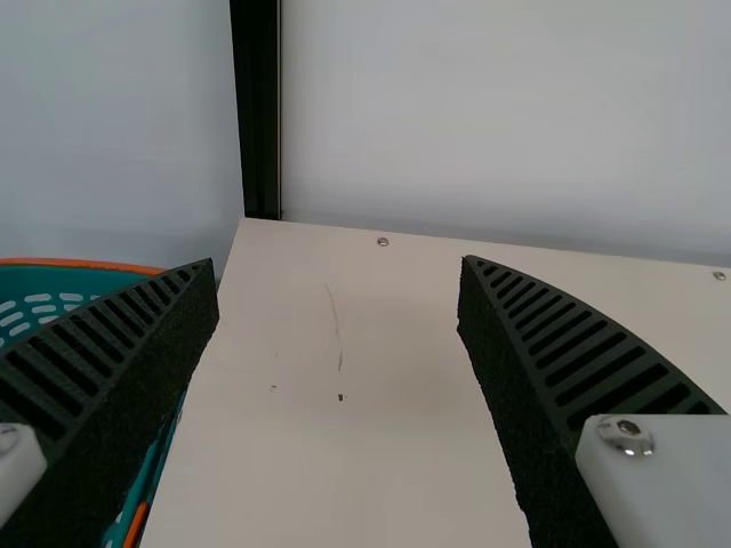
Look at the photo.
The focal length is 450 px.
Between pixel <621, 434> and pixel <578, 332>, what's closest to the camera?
Pixel <621, 434>
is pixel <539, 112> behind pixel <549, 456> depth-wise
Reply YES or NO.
YES
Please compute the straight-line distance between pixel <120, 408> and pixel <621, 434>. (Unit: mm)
About 88 millimeters
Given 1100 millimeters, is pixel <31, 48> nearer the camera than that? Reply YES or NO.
YES
